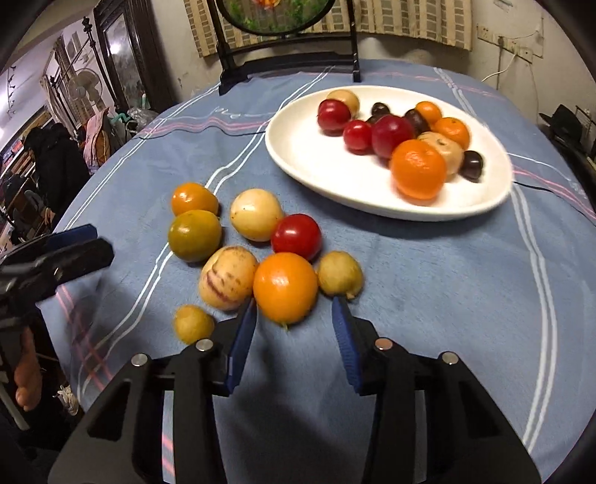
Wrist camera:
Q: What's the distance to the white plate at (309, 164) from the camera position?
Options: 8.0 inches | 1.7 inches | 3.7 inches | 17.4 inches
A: 8.0 inches
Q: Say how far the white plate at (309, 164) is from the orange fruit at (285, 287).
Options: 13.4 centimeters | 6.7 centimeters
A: 13.4 centimeters
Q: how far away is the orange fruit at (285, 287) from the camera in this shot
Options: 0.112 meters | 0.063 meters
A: 0.112 meters
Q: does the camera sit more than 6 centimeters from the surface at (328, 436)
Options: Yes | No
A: Yes
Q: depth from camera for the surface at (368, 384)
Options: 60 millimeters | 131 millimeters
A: 60 millimeters
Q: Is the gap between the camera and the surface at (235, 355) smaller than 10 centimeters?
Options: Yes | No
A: Yes
